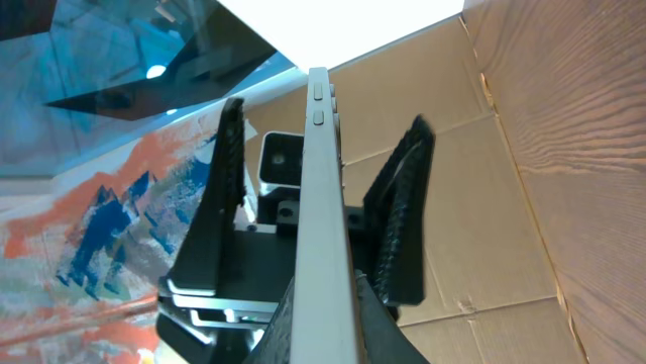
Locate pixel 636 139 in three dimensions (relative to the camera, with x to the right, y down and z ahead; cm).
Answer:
(26.5, -3.5, 27.2)

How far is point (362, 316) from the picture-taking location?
0.231ft

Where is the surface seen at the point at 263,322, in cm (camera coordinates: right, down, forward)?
(-2.4, 6.1, 14.1)

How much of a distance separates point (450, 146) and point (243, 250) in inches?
24.08

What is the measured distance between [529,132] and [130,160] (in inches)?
37.45

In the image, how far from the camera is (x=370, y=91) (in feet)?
2.377

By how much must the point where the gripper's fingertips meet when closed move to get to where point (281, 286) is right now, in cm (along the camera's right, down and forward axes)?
(-1.7, 1.2, 4.9)

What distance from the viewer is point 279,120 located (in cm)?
78.5

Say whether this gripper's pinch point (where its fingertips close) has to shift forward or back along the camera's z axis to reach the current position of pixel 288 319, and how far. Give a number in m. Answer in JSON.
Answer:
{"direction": "back", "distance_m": 0.028}

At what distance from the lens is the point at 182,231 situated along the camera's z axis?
850mm

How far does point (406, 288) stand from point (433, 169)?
0.594 metres

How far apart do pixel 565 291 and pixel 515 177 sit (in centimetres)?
22.2

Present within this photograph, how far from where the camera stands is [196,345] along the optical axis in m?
0.224

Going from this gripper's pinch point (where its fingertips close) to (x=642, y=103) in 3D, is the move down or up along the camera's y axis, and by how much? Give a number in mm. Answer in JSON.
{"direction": "up", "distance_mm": 94}

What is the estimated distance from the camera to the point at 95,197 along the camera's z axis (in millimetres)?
937

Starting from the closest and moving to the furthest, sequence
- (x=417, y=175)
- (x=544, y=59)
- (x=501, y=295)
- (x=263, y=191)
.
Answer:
(x=417, y=175) → (x=263, y=191) → (x=544, y=59) → (x=501, y=295)

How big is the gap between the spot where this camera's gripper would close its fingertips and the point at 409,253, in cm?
5.1

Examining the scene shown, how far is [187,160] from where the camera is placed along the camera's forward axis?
847 millimetres

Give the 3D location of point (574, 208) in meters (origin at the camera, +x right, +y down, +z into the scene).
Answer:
(0.342, 0.038, 0.436)

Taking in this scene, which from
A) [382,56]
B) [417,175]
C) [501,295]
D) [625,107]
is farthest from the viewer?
[382,56]

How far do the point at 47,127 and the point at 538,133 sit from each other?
0.977 meters

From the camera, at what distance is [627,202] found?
315mm

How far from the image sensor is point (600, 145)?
0.327 meters

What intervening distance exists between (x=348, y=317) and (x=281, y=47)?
2.086 feet

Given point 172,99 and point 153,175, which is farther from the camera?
point 153,175

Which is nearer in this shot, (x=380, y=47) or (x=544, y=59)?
(x=544, y=59)
